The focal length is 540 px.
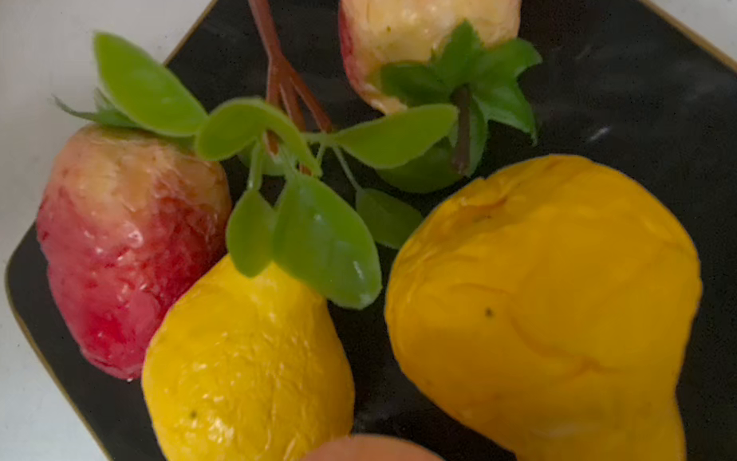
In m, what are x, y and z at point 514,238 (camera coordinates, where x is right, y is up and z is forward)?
(0.028, -0.002, 0.101)

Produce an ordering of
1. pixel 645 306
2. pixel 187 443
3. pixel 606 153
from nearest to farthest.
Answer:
1. pixel 645 306
2. pixel 187 443
3. pixel 606 153

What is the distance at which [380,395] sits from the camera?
15.9 cm

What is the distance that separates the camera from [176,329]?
129 millimetres

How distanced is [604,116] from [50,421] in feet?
0.703

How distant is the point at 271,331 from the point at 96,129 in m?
0.076

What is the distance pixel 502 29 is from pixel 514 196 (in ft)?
0.131

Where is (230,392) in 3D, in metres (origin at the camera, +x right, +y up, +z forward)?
(-0.031, -0.035, 0.121)

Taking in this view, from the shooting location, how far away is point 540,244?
99 mm

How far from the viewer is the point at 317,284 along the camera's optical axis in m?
0.126

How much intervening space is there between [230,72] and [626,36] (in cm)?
12.3

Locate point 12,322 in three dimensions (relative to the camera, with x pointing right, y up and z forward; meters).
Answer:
(-0.140, -0.034, 0.208)

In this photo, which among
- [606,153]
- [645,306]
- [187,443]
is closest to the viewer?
[645,306]

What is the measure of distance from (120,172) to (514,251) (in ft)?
0.340

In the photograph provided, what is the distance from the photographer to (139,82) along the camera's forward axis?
0.100 metres

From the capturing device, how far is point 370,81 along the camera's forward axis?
0.447 feet

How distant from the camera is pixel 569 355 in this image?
0.308 ft

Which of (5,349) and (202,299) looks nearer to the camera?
(202,299)

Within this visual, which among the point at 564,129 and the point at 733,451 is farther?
the point at 564,129

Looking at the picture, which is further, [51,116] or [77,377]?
[51,116]

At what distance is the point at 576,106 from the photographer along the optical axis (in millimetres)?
155

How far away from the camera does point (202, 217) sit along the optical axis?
15.2cm
